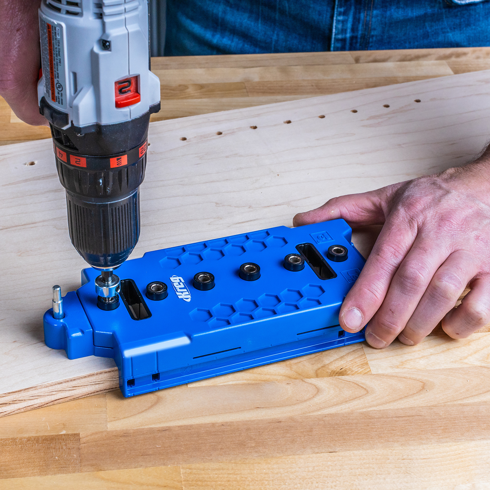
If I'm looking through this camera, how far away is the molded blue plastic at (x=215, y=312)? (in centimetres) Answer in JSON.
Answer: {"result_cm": 60.8}
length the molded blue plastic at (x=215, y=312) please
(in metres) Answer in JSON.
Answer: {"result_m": 0.215}
